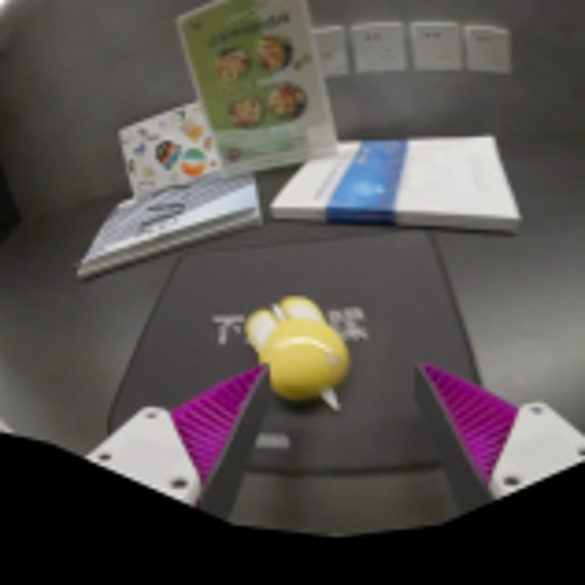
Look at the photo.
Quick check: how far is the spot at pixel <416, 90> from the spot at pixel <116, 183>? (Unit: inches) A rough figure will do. 27 in
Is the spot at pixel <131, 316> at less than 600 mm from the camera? yep
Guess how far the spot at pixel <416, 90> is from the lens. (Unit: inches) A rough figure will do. 18 in
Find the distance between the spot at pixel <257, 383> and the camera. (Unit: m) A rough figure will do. 0.15 m
